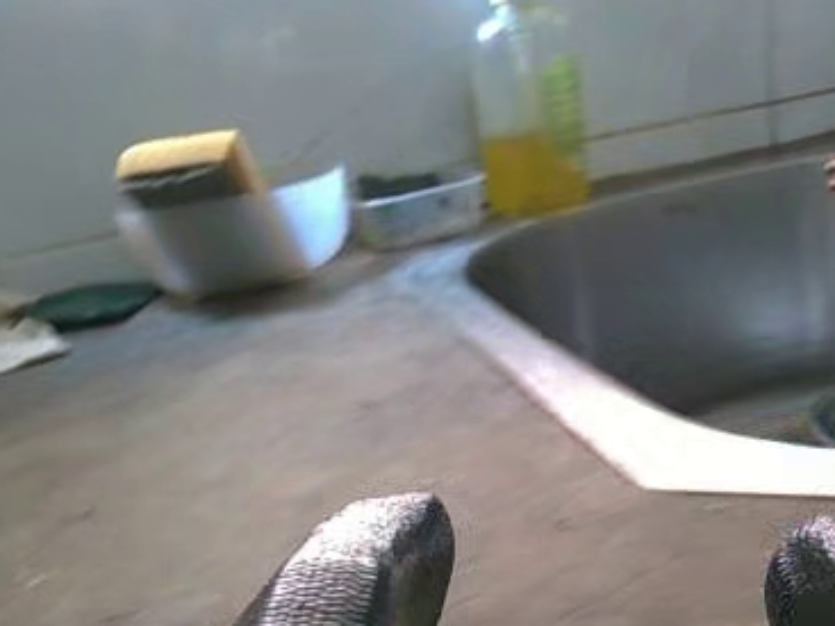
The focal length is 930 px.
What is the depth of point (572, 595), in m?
0.195
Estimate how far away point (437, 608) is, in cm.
10.3
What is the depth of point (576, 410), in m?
0.289
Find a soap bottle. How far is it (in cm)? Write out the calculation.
Location: (524, 73)
Edge pixels: (473, 63), (572, 52)
Apparent size = √((572 - 473)² + (63 - 52)²) = 100 px
Real size ≈ 6.4 cm
Distance = focal length · real size / apparent size = 930 · 6.4 / 100 = 59.5 cm
